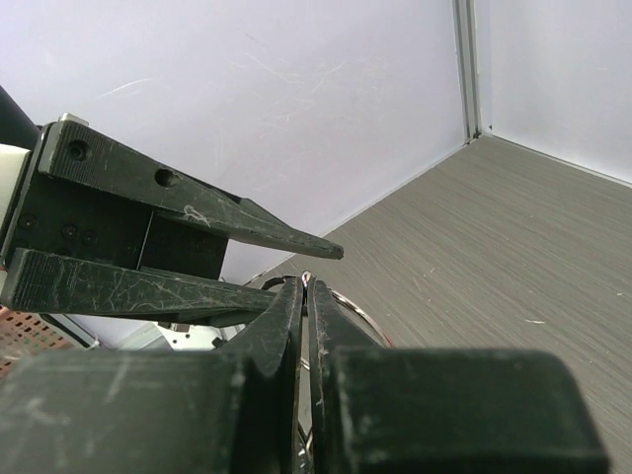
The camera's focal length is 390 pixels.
1. Need depth of point 69,153 from the camera. (in centimeters) Tell me briefly.
Depth: 14.4 cm.
2. Estimate the distance from the camera to point 413,395. (in centimeters) Tell me briefly.
3.2 cm.
3. How far is point 77,230 from me, looking through this camera, in centimeters? Tell me briefly.
About 15.7 cm from the camera.
